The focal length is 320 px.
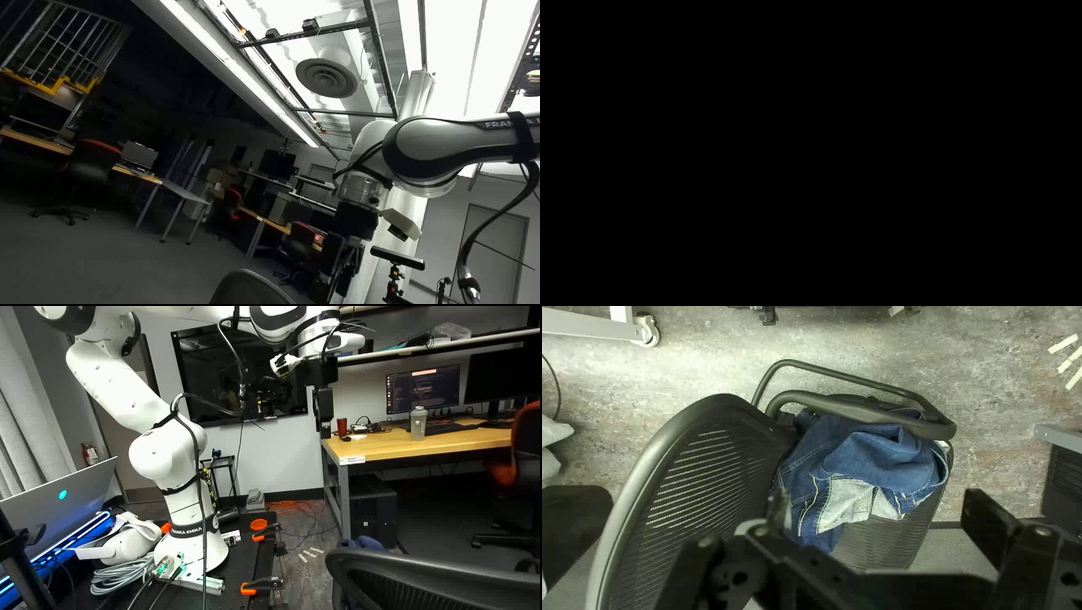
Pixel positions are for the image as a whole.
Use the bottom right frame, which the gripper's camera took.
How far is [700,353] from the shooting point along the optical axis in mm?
1178

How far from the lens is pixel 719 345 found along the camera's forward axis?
1.169 m

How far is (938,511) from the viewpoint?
136.0cm

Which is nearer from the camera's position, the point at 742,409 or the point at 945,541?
the point at 742,409

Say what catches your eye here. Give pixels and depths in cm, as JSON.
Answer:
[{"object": "backrest", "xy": [717, 475], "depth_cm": 45.6}, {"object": "denim jacket", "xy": [876, 453], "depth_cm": 57.3}]

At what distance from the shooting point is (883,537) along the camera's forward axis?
100.3cm

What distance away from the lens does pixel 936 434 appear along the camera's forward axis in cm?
59.8

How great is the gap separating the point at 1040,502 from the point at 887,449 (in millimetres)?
1153

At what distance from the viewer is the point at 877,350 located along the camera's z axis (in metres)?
1.159

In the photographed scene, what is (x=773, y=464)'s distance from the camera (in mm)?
682

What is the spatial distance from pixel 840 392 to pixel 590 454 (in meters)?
1.049

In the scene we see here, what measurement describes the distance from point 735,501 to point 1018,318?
116.2cm

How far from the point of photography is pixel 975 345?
114.2 cm

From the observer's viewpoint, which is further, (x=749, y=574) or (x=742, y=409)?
(x=742, y=409)

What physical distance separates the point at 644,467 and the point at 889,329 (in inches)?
40.60

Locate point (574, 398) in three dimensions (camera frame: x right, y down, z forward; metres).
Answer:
(-0.923, -0.230, 1.241)

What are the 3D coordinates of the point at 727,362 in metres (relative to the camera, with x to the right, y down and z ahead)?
(-0.315, -0.356, 1.188)

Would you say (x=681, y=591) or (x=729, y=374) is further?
(x=729, y=374)
